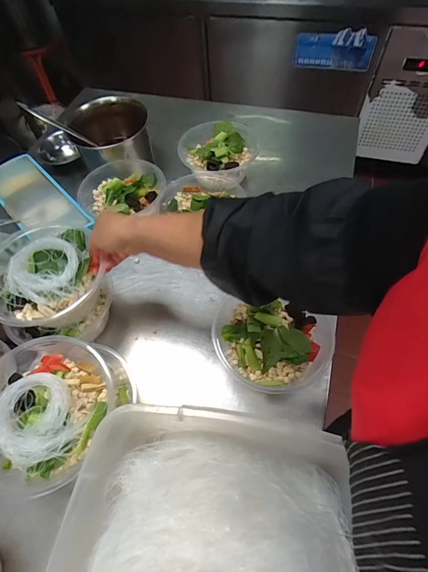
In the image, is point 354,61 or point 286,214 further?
point 354,61

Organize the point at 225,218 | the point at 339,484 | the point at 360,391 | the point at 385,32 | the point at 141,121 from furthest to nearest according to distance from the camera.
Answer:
the point at 385,32
the point at 141,121
the point at 339,484
the point at 225,218
the point at 360,391

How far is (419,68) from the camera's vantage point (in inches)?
51.47

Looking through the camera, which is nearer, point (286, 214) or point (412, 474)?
point (412, 474)

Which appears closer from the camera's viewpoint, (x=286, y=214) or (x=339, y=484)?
(x=286, y=214)

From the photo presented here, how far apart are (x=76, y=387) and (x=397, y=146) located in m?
1.720

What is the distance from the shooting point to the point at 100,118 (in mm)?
738

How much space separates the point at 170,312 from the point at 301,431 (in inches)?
10.76

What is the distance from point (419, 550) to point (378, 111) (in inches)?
65.44

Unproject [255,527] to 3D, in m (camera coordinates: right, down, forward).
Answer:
(0.039, 0.224, 0.305)

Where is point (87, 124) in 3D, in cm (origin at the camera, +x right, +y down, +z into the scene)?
(-28.3, -36.2, 73.7)

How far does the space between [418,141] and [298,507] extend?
170.0 cm

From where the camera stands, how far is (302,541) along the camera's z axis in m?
0.297

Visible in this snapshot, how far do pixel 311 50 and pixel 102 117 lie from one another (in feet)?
3.577

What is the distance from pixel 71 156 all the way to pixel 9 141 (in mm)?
1181

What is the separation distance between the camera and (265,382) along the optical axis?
1.517 feet

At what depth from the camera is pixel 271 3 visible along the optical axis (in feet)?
4.126

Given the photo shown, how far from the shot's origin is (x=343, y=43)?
1.316 m

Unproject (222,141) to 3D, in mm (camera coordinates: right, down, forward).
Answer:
(19, -311, 710)

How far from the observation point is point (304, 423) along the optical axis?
0.465 meters

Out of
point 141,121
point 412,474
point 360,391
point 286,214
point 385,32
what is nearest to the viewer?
point 412,474

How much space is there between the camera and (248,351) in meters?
0.468

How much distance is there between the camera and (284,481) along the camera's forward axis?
0.361 meters
